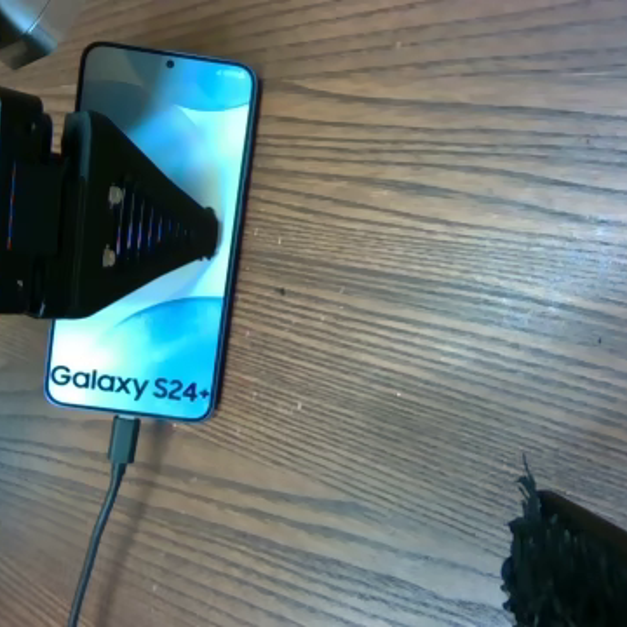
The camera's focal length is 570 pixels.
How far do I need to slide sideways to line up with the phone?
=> left 0.052 metres
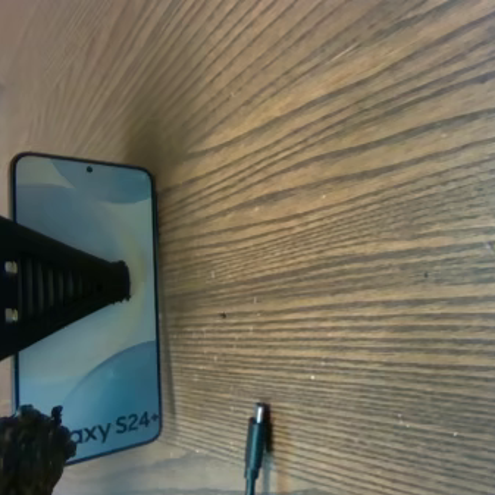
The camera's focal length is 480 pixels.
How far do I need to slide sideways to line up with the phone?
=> left 0.110 metres
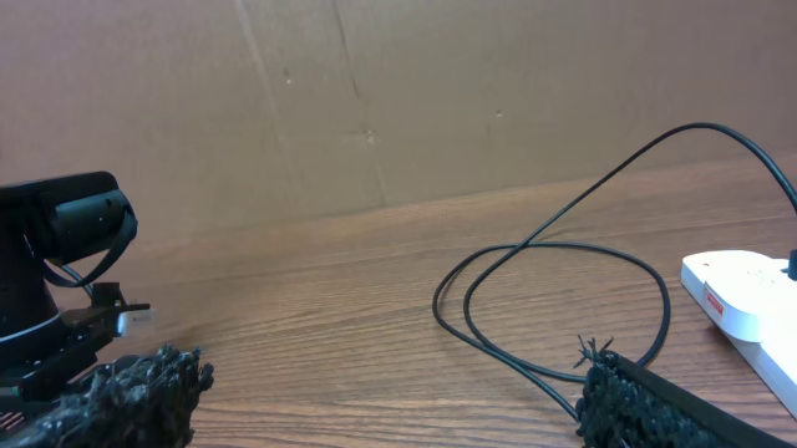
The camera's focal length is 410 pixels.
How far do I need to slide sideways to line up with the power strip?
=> right 0.226 metres
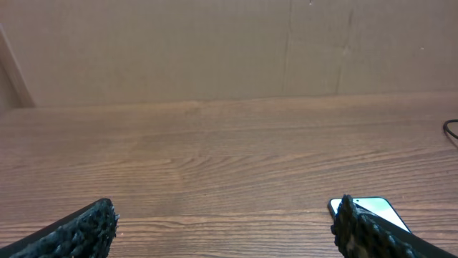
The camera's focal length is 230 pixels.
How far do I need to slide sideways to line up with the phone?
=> right 0.186 metres
